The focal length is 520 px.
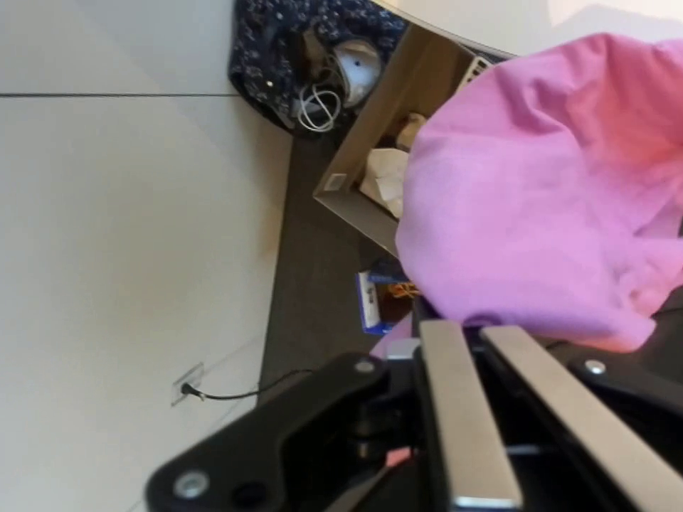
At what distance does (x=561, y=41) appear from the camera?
307 mm

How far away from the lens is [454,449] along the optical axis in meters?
0.082

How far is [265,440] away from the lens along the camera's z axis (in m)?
0.089

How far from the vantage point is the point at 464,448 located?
82 mm

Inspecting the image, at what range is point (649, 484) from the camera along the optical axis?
7.3 cm

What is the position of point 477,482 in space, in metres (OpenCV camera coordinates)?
(0.019, 0.032, 0.074)

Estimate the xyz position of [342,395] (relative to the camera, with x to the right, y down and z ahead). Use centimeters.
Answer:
(0.0, 2.7, 10.1)

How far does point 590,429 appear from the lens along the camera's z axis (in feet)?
0.281

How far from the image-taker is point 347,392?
10.2 centimetres

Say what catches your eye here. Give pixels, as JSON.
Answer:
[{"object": "floor", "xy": [318, 284]}, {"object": "cardboard box", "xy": [361, 216]}]

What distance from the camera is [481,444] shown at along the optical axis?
8.3 cm
